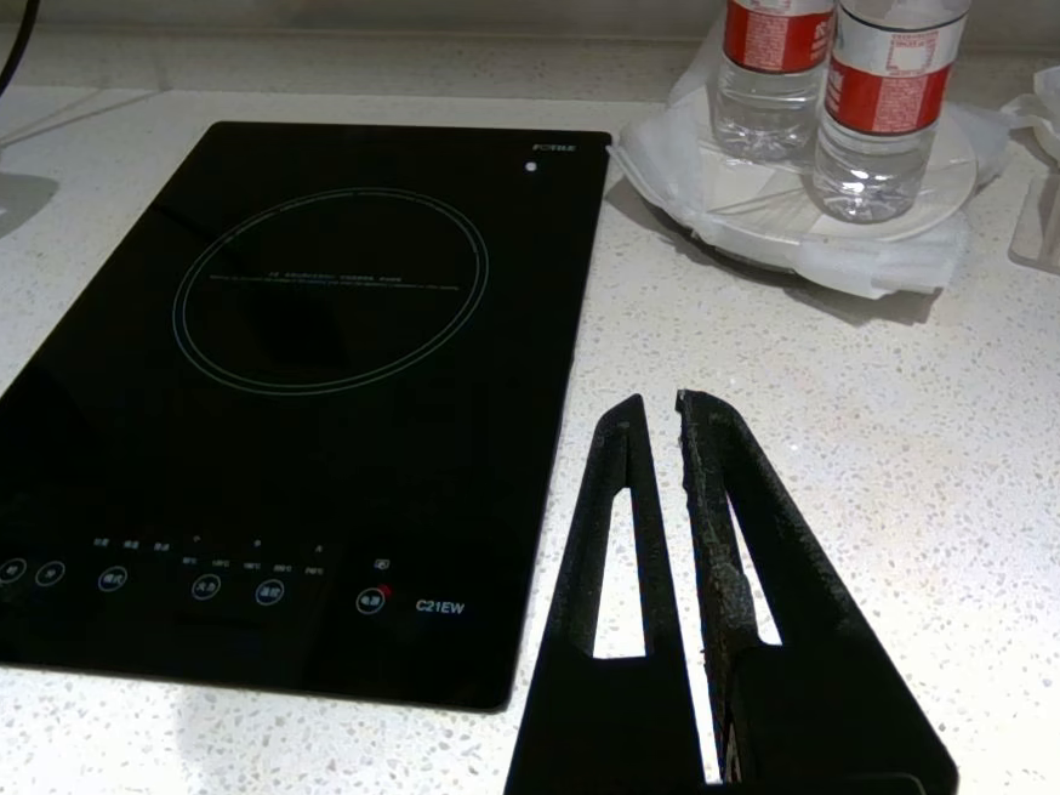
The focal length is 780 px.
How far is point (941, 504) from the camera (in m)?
0.364
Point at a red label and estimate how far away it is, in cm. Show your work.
Position in the image: (877, 104)
Endpoints: (826, 93), (941, 103)
Size in pixels = sqrt((941 - 826)^2 + (103 - 93)^2) = 115 px
Physical size ≈ 5.7 cm
Distance = focal length * physical size / size in pixels = 780 * 5.7 / 115 = 38.7 cm
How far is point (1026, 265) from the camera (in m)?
0.462
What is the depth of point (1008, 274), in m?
0.459
